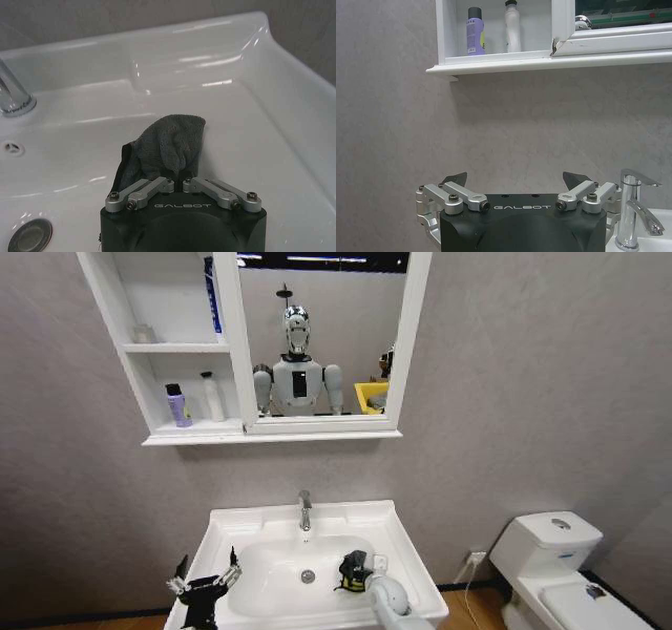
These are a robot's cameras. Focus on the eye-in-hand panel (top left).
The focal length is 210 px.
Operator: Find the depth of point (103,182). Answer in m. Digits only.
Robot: 0.332
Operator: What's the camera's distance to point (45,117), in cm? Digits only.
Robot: 30.5
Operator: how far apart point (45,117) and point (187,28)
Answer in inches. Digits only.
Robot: 9.9
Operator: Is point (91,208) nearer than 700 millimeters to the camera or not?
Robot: yep
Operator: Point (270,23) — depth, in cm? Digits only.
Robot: 33.0
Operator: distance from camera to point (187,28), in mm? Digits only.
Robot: 308
